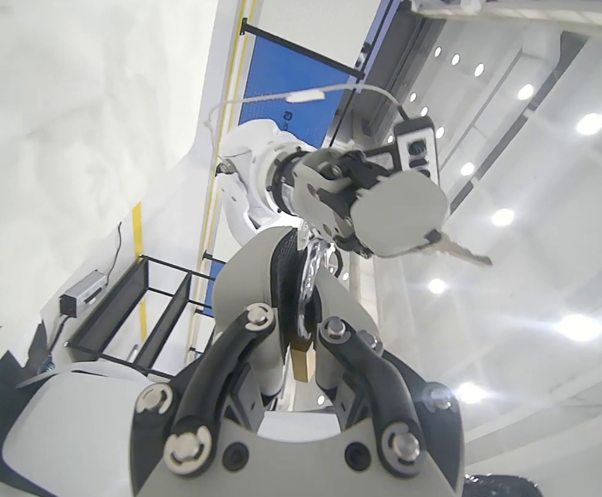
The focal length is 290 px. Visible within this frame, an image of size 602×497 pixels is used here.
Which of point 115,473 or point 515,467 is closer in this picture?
point 115,473

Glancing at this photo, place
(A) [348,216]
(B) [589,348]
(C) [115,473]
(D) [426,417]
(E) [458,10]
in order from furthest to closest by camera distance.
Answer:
(E) [458,10], (B) [589,348], (C) [115,473], (A) [348,216], (D) [426,417]

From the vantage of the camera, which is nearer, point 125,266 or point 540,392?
point 125,266

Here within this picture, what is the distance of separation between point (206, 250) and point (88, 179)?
13.552 feet

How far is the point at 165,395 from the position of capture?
7.3 cm

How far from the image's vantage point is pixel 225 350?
82 millimetres

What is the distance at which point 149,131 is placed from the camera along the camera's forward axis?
1.333 ft

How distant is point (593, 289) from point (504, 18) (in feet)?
15.179

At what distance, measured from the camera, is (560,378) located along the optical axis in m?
3.430

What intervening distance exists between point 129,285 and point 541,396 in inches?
195.53

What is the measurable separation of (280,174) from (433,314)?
5764mm

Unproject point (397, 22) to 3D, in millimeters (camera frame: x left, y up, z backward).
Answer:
(-2171, 5076, -6401)

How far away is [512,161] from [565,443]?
3.940 meters

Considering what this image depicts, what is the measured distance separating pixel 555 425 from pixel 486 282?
6.831ft

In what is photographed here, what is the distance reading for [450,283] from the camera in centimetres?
512.5

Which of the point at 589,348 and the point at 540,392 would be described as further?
the point at 540,392

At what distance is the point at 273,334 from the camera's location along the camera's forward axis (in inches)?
3.59

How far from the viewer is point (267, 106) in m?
2.936

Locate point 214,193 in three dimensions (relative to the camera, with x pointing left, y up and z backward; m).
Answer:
(1.099, 0.694, -3.719)

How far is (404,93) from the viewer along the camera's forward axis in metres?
7.243

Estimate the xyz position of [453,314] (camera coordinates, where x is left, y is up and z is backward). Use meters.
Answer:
(-2.664, -1.142, -4.959)

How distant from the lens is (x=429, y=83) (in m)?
6.651

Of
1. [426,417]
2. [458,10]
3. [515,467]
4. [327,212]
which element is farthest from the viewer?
[458,10]
